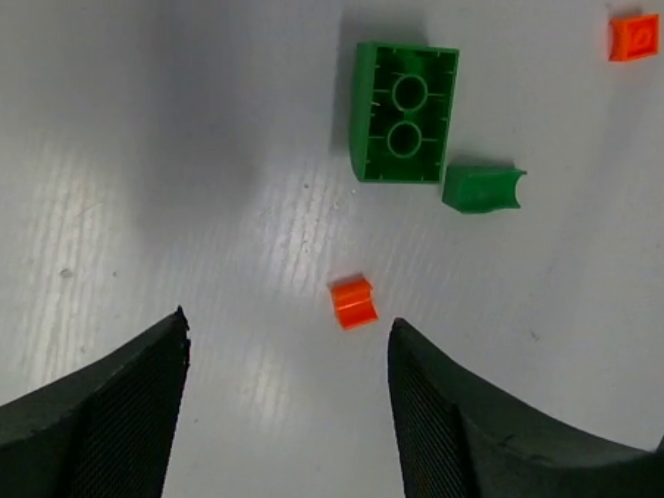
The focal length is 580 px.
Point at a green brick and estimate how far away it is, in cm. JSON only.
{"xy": [403, 84], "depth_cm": 20.3}
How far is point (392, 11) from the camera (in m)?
0.209
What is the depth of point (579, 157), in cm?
24.7
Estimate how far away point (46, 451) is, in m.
0.071
